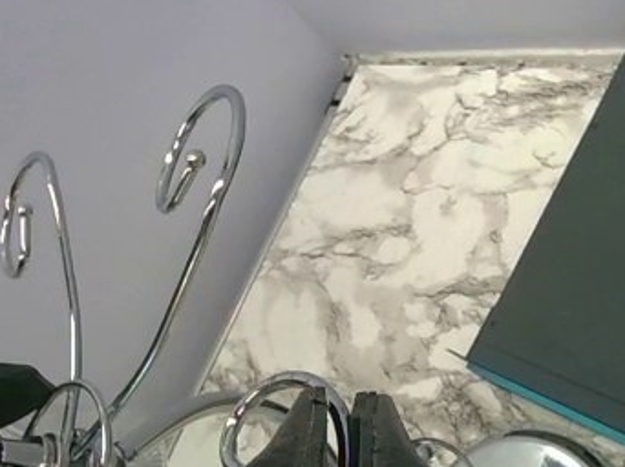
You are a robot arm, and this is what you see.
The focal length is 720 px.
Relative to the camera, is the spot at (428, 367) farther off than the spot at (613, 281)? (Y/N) Y
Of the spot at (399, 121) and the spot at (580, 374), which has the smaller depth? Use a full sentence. For the spot at (399, 121) versus the spot at (580, 374), closer to the camera is the spot at (580, 374).
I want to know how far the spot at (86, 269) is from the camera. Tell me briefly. The spot at (86, 269) lies at roughly 678mm from the camera.
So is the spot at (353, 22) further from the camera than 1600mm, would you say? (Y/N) N
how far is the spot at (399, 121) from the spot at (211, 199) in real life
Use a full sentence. The distance separating the spot at (211, 199) and the spot at (399, 121) is roughly 199mm.
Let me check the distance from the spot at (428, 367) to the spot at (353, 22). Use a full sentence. Between the spot at (428, 367) and the spot at (353, 22), the distance is 379mm.
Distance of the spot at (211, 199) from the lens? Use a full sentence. Seen from the camera, the spot at (211, 199) lies at a depth of 726mm.
